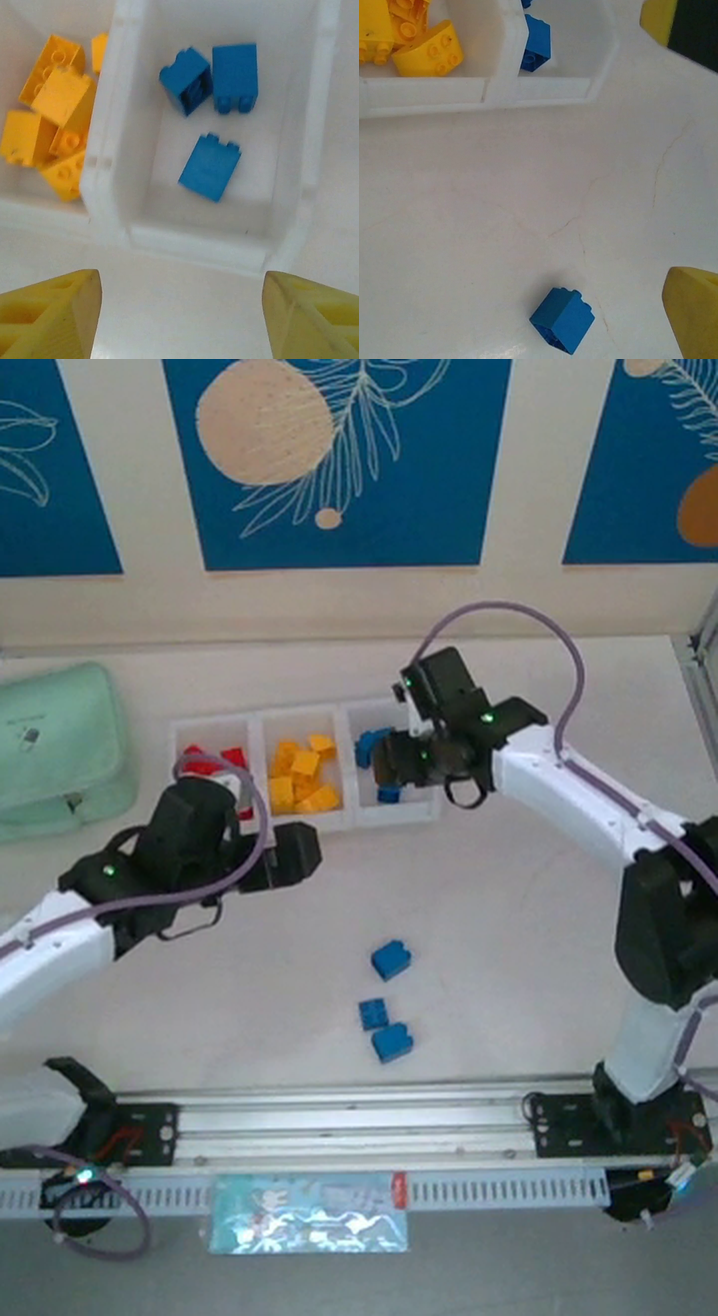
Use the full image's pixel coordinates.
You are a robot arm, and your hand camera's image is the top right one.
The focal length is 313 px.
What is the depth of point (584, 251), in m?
0.320
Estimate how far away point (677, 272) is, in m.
0.087
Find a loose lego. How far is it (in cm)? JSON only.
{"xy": [563, 320], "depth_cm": 25.5}
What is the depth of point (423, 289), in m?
0.237
